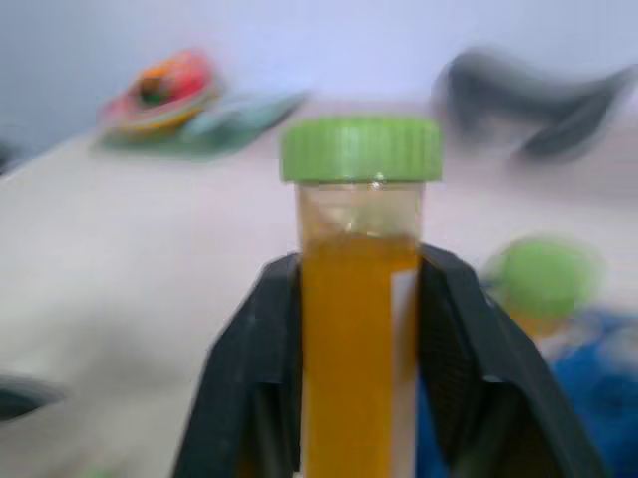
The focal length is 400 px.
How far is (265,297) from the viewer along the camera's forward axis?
0.239 ft

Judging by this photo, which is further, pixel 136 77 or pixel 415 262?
pixel 136 77

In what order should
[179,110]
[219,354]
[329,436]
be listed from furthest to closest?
[179,110], [329,436], [219,354]

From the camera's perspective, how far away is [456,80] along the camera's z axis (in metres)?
0.454

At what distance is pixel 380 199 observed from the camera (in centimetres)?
7.4

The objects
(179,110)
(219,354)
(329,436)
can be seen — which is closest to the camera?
(219,354)

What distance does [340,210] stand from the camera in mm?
76

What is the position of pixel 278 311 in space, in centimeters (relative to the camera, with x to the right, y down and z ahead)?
(-0.6, 1.3, 6.9)

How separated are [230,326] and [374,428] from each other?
4.0 cm

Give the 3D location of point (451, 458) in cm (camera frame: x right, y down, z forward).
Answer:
(2.4, 3.9, 6.8)

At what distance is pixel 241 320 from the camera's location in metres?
0.068

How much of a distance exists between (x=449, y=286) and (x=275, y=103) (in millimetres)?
579

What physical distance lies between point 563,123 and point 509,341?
1.301ft

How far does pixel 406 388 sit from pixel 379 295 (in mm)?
24

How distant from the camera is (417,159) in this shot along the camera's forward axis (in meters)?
0.075

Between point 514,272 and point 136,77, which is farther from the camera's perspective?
point 136,77

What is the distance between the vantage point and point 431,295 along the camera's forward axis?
3.08 inches

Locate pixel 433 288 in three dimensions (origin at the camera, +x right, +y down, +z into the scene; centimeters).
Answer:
(2.4, 1.0, 7.8)

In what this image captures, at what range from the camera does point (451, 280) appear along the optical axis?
74 mm

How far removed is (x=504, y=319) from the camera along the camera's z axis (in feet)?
0.214

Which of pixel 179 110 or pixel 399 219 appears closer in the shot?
pixel 399 219

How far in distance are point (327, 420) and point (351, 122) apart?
0.204ft

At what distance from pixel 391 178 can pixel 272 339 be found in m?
0.035
